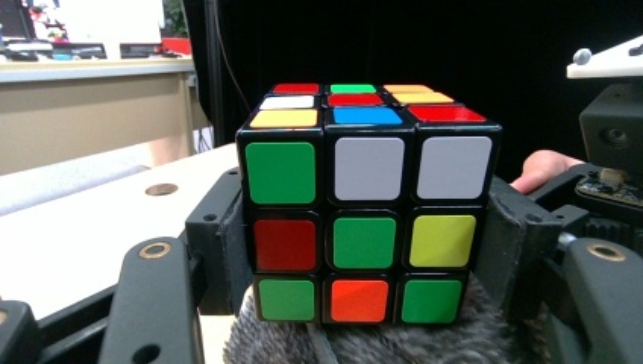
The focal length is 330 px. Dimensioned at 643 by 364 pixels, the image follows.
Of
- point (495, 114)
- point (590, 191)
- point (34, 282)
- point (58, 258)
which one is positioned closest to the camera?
point (590, 191)

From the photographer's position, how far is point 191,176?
55.2 centimetres

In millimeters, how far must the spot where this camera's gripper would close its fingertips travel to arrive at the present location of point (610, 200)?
112

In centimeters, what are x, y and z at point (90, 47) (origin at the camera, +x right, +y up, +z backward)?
(-107.0, 62.3, -151.3)

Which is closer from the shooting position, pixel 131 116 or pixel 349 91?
pixel 349 91

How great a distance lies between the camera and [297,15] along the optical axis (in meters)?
1.291

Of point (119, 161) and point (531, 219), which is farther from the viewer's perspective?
point (119, 161)

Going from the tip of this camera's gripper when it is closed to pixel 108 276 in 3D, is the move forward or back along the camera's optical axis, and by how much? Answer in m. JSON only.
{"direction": "forward", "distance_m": 0.211}

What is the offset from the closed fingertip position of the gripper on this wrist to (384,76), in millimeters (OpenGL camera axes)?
(220, 385, -1084)

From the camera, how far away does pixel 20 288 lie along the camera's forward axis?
11.85 inches

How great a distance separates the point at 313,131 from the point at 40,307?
340 mm

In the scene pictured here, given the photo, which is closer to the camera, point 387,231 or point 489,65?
point 387,231

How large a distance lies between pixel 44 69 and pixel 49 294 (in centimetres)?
132.5

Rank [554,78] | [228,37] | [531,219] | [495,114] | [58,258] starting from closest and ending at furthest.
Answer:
[531,219]
[58,258]
[554,78]
[495,114]
[228,37]

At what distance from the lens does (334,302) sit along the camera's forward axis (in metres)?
0.091

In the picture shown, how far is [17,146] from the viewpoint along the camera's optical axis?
121.1cm

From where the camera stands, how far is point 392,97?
0.099 m

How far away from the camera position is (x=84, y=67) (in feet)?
4.345

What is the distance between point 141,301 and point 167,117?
6.092 feet

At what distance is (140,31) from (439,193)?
2.114m

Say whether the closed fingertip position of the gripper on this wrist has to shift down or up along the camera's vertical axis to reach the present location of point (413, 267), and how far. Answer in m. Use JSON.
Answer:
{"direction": "down", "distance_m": 0.021}

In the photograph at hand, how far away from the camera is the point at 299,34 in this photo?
1308 mm

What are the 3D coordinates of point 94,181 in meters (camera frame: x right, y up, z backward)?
(-1.035, 0.004, -1.495)

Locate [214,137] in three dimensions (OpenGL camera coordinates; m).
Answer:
(-0.513, 0.216, -1.586)

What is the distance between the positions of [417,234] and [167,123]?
186.1cm

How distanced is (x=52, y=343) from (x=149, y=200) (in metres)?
0.452

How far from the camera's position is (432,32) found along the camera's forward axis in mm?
1079
